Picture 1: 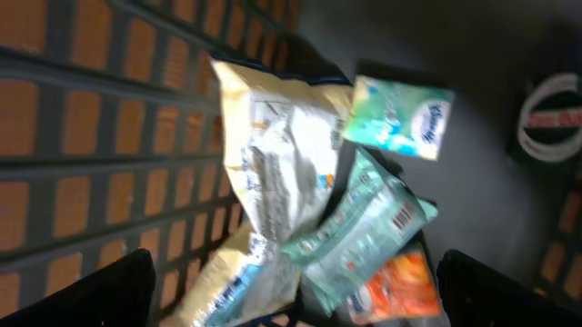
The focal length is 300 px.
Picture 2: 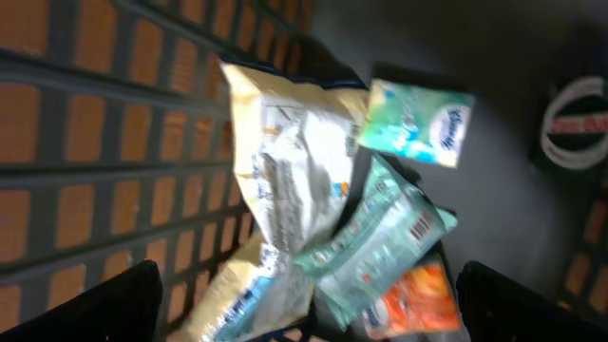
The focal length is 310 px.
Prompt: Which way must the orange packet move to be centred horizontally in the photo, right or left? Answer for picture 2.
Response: left

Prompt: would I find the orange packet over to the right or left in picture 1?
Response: right

